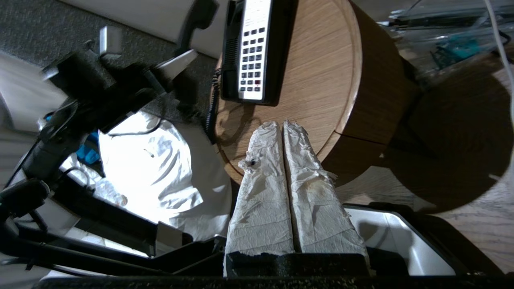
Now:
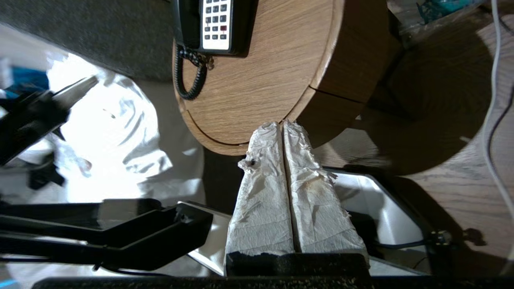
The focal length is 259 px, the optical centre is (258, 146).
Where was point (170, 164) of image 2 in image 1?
[201, 200]
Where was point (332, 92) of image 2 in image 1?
[355, 135]
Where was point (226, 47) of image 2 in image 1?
[260, 98]
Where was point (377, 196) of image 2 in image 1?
[405, 234]
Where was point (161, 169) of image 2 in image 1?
[192, 204]
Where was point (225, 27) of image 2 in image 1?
[259, 81]
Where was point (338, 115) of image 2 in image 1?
[362, 155]
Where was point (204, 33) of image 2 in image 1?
[240, 85]
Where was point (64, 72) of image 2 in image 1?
hidden
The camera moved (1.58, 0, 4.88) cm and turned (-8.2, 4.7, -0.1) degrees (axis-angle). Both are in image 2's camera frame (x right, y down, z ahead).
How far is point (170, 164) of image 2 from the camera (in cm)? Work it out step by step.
Match in image 1: (201, 200)
Lens distortion: small
Corrected for the turn = (201, 200) rotated by (8.2, -4.7, 0.1) degrees = (180, 163)
Parallax in x = 180 - 170 = 10 px
Pixels from centre = 180 - 258 = -78 px
Depth = (focal length · move right - pixels from centre · move ahead) / parallax = (259 · 1.58 - (-78) · 4.88) / 10 = (409.22 - (-380.64)) / 10 = 789.86 / 10 = 79.0 cm
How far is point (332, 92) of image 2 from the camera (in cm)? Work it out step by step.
Match in image 1: (355, 135)
Lens distortion: small
Corrected for the turn = (355, 135) rotated by (8.2, -4.7, 0.1) degrees = (333, 98)
Parallax in y = 98 - 92 = 6 px, too small to triangulate
Depth ≈ 33.9 cm
